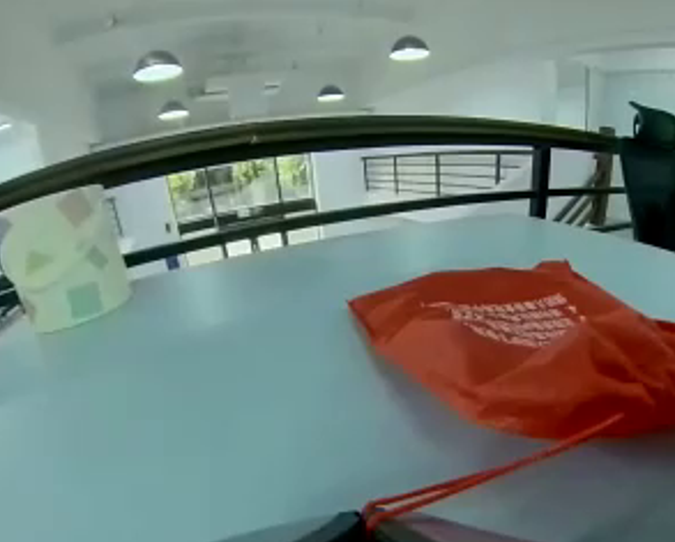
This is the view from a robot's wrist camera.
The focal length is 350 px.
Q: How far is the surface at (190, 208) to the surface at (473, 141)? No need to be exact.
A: 601 cm or so.
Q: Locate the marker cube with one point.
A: There isn't a marker cube in this view.
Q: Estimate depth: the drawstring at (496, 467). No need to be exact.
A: The depth is 15 cm.
